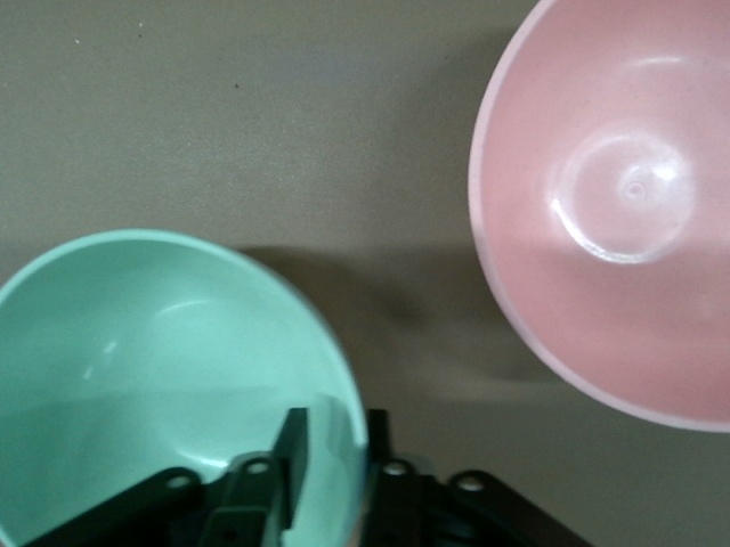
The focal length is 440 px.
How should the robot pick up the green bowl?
Grip it gently by the rim
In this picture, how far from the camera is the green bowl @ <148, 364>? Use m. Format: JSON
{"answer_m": 0.174}
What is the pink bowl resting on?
A plain grey surface
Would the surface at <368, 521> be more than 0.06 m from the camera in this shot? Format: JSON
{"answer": true}
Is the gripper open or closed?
The gripper is partly open, with its fingers on either side of a bowl's rim.
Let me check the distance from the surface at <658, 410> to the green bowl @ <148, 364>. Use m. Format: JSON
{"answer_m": 0.176}
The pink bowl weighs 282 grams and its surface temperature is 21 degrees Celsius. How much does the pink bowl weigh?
282 grams
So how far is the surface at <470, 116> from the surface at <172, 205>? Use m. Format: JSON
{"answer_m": 0.126}
